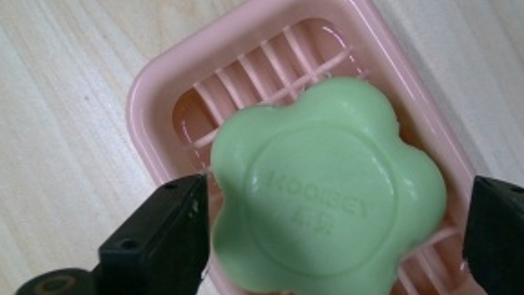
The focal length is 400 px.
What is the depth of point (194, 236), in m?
0.087
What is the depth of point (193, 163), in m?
0.130
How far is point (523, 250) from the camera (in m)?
0.076
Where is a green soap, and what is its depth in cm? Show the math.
Position in the image: (334, 192)
Edge pixels: (223, 197), (445, 197)
Size in pixels = 445 - 223 = 222 px
Actual size ~ 5.7 cm
Distance from the camera = focal length * actual size / size in pixels = 400 * 5.7 / 222 = 10.3 cm
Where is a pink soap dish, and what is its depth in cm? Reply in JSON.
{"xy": [305, 35], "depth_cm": 12.9}
